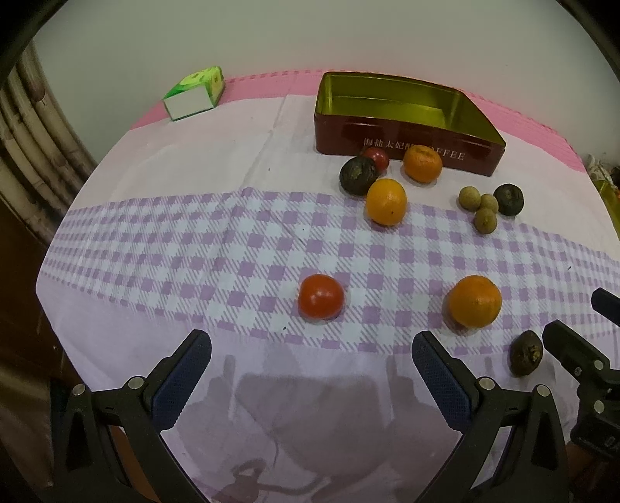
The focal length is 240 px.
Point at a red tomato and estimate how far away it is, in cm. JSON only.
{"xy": [321, 294], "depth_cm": 15.2}
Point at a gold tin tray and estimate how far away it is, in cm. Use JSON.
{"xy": [390, 112], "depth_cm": 29.5}
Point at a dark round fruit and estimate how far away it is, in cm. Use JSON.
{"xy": [358, 173], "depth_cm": 20.1}
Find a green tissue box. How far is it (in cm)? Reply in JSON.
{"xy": [197, 93], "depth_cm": 31.9}
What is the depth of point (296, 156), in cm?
25.1
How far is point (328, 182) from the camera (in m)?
0.227
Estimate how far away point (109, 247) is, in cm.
21.3
